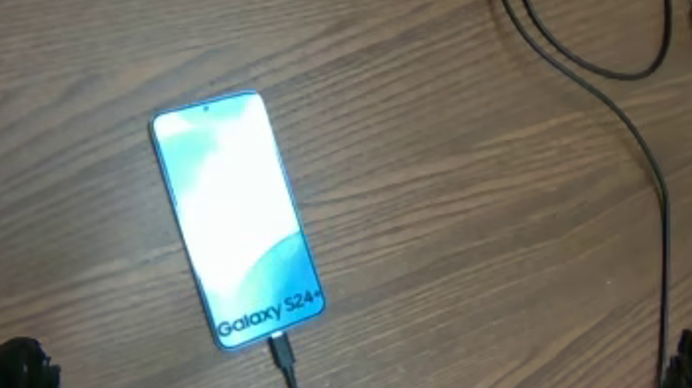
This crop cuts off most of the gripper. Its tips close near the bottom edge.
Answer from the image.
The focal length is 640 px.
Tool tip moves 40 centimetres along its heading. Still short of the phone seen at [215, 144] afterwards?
No

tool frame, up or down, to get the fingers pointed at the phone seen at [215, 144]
Down

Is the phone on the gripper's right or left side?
Left

